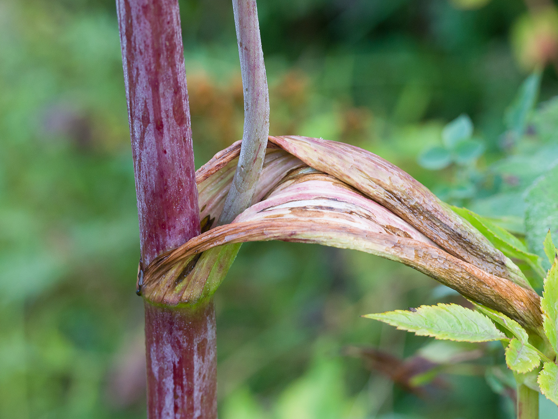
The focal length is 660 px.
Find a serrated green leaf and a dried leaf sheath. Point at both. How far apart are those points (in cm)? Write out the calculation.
Serrated green leaf: at (443, 322), depth ≈ 18.7 cm
Dried leaf sheath: at (315, 223), depth ≈ 17.8 cm
Gap in the image plane ≈ 4.6 cm
Depth gap = 18.7 - 17.8 = 0.9 cm
Straight-line distance = √(gap in the image plane² + depth gap²) = √(4.6² + 0.9²) = 4.7 cm
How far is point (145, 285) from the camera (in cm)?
19.0
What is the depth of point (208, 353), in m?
0.196
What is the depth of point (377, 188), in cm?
19.9
